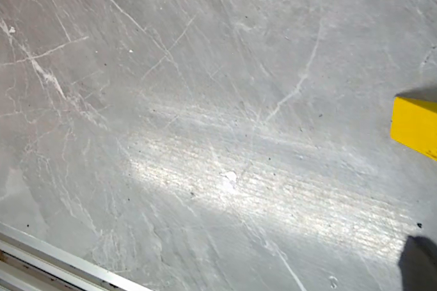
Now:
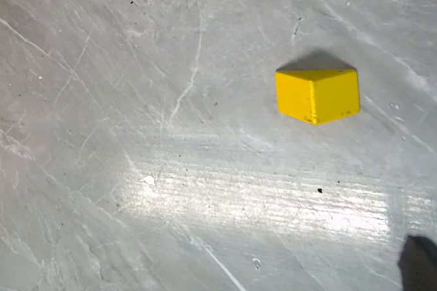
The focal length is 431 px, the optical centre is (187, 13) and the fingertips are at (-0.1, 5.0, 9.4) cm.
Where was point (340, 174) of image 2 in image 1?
out of view
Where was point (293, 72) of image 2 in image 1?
[418, 101]
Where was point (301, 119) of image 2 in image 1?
[422, 152]
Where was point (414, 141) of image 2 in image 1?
out of view
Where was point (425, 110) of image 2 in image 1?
out of view
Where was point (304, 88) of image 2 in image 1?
[435, 122]
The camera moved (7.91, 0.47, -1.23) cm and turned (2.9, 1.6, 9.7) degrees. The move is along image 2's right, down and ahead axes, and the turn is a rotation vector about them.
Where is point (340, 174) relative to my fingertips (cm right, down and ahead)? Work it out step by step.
Match in image 1: out of view, so can't triangulate
Depth by eye: about 30.2 cm
Right of the camera: about 10.7 cm
Down from the camera: about 10.6 cm
Offset = (right, down, depth) - fingertips = (10.7, 10.6, 30.2) - (-0.1, 5.0, 9.4) = (10.8, 5.6, 20.8) cm
Between the fingers? no
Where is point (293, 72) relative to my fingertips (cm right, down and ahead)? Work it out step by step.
Match in image 1: (418, 101)
Lens distortion: small
With the camera's turn undone = (418, 101) rotated by (-2.9, -1.6, -9.7) degrees = (418, 83)
Disparity in x = 418 - 293 = 125 px
Pixels from centre = 418 - 187 = 231 px
Depth = (focal length * move right - pixels from centre * move ahead) / disparity = (431 * 7.91 - 231 * (-1.23)) / 125 = (3409.21 - (-284.13)) / 125 = 3693.34 / 125 = 29.5 cm
Right of the camera: about 7.3 cm
Down from the camera: about 3.8 cm
Offset = (right, down, depth) - fingertips = (7.3, 3.8, 29.5) - (-0.1, 5.0, 9.4) = (7.4, -1.2, 20.1) cm
Between the fingers? no
